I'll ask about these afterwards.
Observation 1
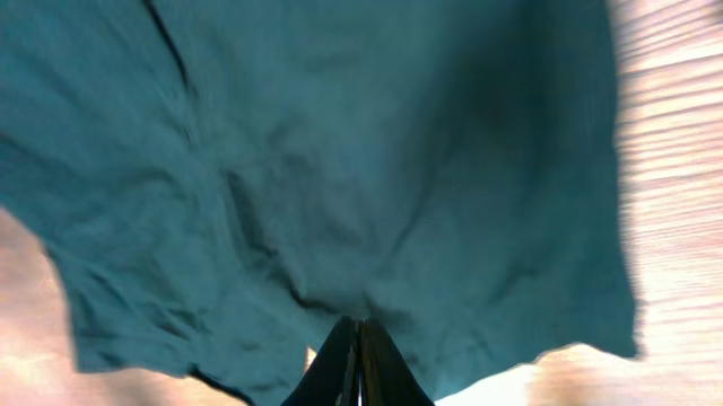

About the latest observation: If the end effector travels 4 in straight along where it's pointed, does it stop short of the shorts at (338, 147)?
yep

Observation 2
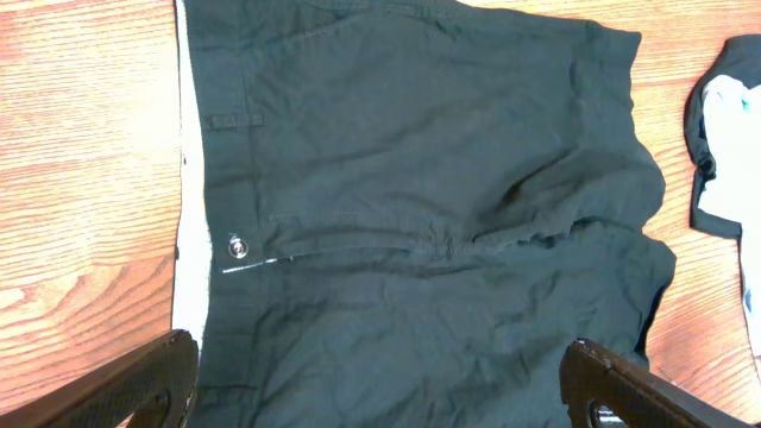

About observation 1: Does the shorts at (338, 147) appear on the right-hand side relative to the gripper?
nope

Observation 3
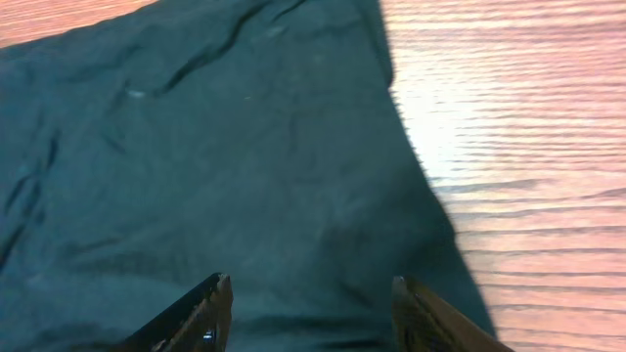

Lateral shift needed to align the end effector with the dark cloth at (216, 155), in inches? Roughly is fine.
left by 3 in

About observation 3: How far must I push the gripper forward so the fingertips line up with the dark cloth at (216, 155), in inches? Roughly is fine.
about 6 in

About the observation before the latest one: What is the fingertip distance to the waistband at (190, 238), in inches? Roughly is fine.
about 11 in

